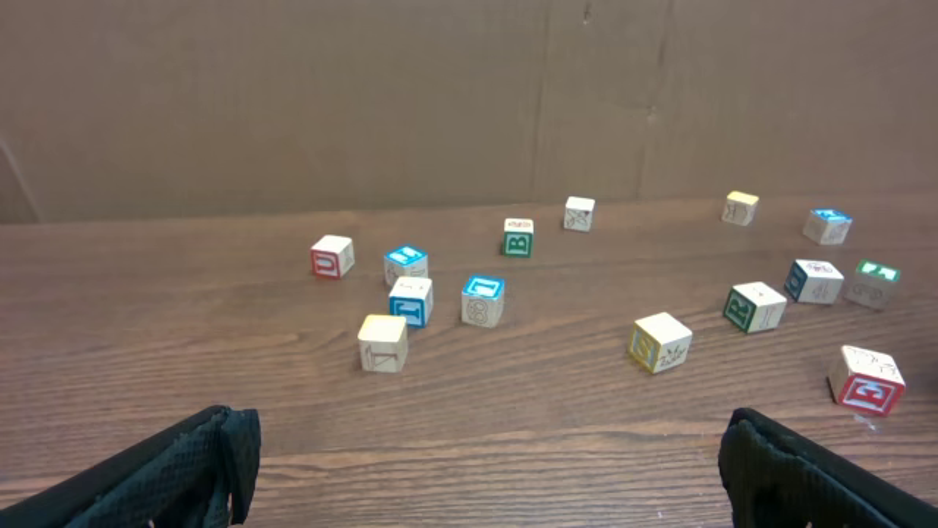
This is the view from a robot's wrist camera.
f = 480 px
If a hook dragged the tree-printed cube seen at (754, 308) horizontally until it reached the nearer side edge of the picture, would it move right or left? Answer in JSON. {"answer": "right"}
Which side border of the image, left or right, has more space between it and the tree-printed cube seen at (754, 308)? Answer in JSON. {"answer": "left"}
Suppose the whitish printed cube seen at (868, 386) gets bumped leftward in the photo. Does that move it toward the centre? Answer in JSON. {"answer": "yes"}
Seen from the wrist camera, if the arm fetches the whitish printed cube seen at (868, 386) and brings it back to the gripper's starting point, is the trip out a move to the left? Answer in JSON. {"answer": "no"}
